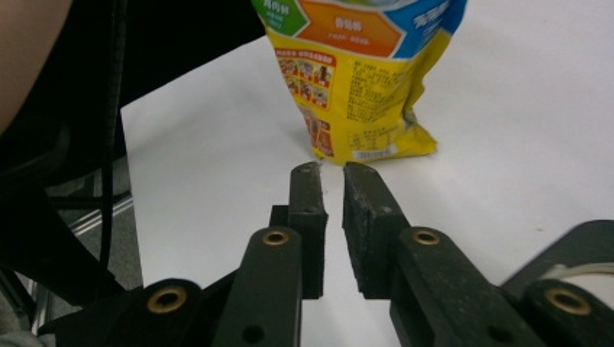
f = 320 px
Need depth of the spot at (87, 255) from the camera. The depth is 0.387 m.
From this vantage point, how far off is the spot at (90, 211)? Close to 1.285 m.
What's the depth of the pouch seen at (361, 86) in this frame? 0.190 m.
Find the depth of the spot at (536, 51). Approximately 0.280 m.
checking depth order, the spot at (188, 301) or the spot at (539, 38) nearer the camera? Closer: the spot at (188, 301)
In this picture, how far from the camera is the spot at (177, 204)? Its depth is about 0.284 m.
